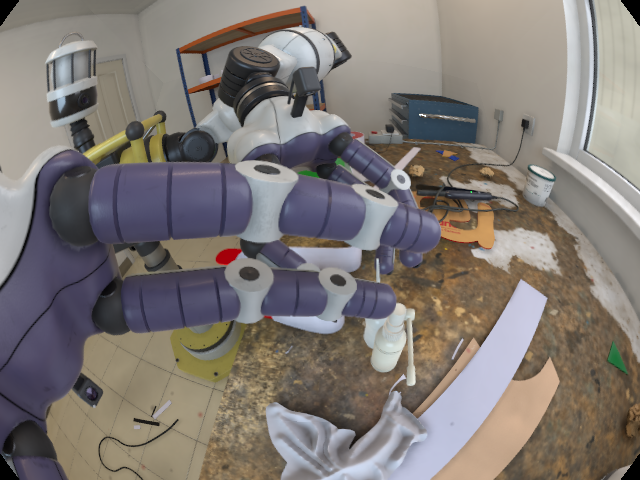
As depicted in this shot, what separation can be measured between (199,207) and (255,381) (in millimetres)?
308

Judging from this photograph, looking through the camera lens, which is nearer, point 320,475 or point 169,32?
point 320,475

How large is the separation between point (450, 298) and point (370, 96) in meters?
1.921

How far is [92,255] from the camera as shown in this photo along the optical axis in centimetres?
6.5

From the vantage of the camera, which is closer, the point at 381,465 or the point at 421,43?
the point at 381,465

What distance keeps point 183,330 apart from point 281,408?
1064 mm

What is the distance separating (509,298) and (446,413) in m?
0.252

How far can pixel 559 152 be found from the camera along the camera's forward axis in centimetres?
49.5

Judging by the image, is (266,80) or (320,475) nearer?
(320,475)

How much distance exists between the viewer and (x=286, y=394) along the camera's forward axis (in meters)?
0.267

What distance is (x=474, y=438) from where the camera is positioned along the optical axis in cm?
16.7

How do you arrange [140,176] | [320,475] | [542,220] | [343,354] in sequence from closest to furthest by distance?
1. [140,176]
2. [320,475]
3. [343,354]
4. [542,220]

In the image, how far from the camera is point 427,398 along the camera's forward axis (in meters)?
0.231

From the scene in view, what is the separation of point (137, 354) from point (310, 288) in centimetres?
164.8

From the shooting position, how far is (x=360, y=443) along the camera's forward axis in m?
0.191

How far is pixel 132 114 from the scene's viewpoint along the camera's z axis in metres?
1.587

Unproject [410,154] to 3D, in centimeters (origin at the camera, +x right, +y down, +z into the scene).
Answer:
(39.3, -37.1, 90.7)

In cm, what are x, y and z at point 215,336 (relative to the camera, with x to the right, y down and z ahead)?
(-51.3, 47.4, 99.2)

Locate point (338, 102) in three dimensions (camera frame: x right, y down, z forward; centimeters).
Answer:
(16.2, -120.7, 178.5)

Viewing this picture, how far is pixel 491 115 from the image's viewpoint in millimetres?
918

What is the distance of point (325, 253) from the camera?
412 millimetres

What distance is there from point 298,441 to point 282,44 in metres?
0.598

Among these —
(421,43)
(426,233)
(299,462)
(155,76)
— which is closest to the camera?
(426,233)
